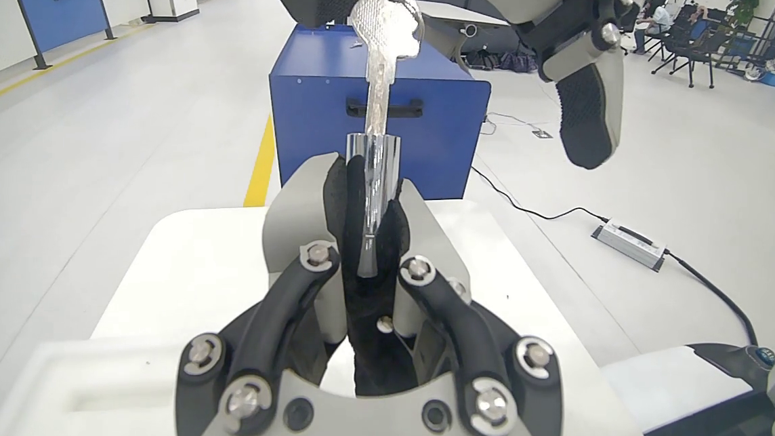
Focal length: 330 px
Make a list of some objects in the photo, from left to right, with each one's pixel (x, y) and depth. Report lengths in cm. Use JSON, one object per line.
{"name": "blue metal box", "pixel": [318, 85], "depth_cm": 57.0}
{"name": "white power adapter", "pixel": [639, 248], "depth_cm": 138.6}
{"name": "black office chair", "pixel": [701, 49], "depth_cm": 436.3}

